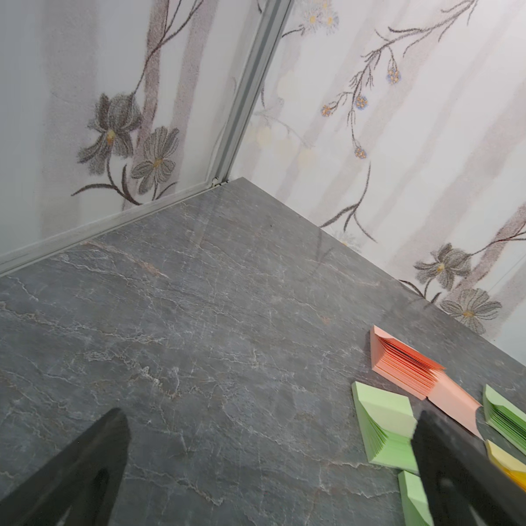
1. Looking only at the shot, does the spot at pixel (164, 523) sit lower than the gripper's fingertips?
Yes.
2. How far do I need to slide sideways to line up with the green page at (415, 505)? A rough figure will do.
Right by 0.13 m.
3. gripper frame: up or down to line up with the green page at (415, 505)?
Down.
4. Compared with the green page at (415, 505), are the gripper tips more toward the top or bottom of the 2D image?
Top.
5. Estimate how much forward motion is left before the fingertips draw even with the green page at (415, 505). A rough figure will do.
0.07 m.
